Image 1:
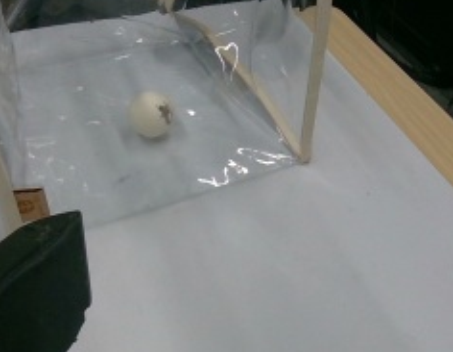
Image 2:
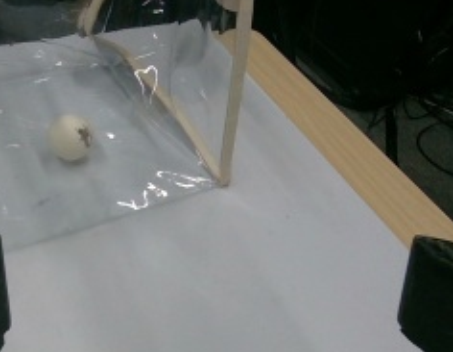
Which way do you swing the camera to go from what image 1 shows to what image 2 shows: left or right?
right
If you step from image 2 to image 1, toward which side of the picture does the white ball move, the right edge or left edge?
right edge
